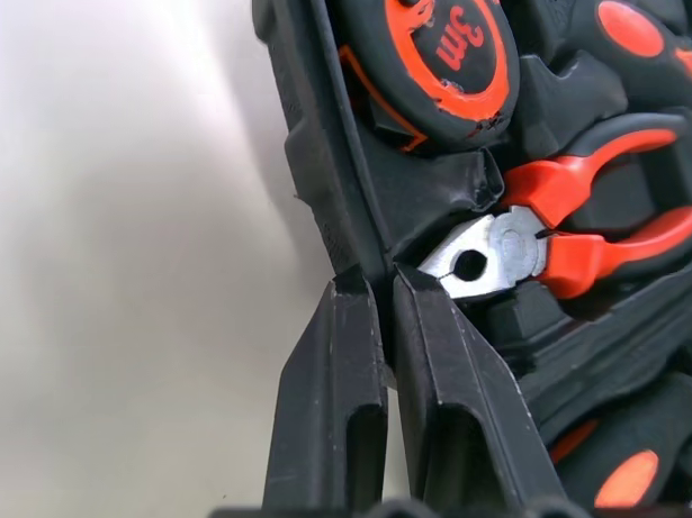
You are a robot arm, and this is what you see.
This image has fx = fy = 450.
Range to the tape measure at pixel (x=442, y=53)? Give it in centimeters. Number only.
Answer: 9.7
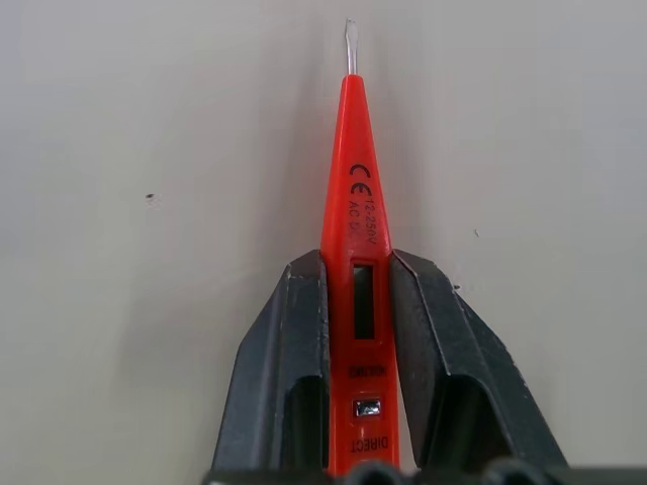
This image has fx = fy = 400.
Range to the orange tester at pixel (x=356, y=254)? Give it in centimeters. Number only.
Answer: 8.8
